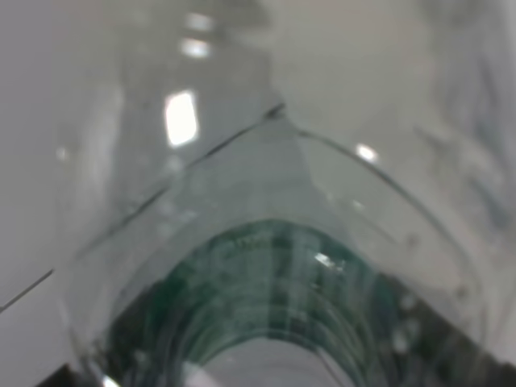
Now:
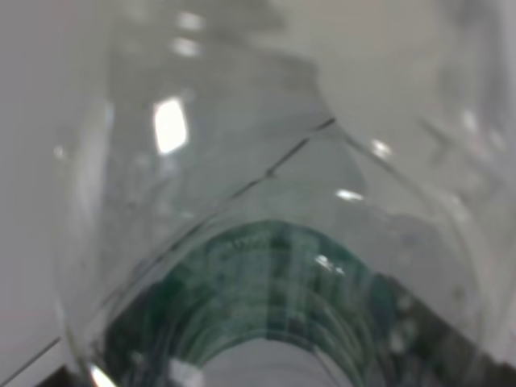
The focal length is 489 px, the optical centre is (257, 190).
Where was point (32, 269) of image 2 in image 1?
out of view
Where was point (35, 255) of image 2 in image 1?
out of view
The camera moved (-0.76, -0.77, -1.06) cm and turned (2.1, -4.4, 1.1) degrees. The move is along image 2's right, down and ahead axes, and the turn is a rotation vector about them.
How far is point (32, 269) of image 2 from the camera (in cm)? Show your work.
Match in image 1: out of view, so can't triangulate
Estimated depth ~ 32.8 cm
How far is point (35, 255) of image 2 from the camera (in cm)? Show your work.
Match in image 1: out of view, so can't triangulate
Estimated depth ~ 32.9 cm
